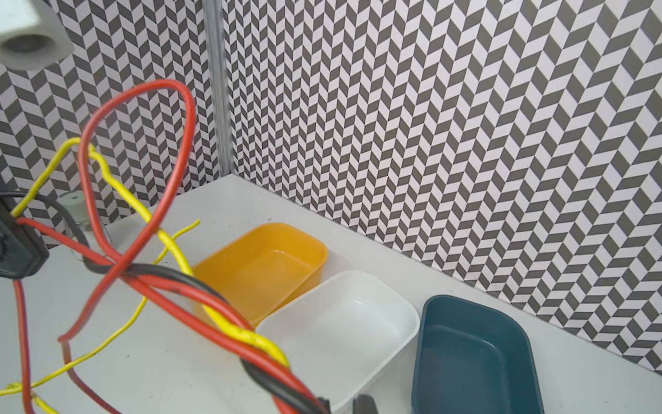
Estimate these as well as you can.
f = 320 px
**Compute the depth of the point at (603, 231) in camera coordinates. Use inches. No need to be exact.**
Around 21 in.

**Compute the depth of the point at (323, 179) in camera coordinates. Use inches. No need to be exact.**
Around 32 in.

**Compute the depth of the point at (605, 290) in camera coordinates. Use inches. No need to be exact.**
Around 22 in.

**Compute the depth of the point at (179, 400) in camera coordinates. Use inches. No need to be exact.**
Around 17 in.

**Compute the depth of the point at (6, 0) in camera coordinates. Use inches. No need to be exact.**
Around 6 in.

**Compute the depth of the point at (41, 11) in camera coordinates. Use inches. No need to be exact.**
Around 6 in.

